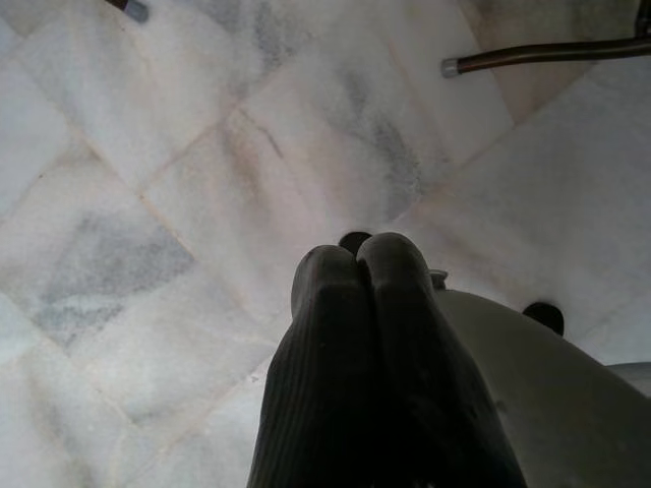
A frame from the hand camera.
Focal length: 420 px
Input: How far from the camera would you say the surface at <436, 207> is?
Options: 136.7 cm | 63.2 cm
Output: 63.2 cm
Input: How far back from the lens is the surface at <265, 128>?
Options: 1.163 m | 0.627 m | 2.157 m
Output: 0.627 m
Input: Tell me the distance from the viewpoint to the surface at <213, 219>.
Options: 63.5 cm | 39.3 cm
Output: 63.5 cm
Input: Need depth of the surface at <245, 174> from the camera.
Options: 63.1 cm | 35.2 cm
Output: 63.1 cm
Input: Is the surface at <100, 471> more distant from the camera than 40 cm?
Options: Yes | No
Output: Yes
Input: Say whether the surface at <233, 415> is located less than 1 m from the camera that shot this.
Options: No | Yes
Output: Yes
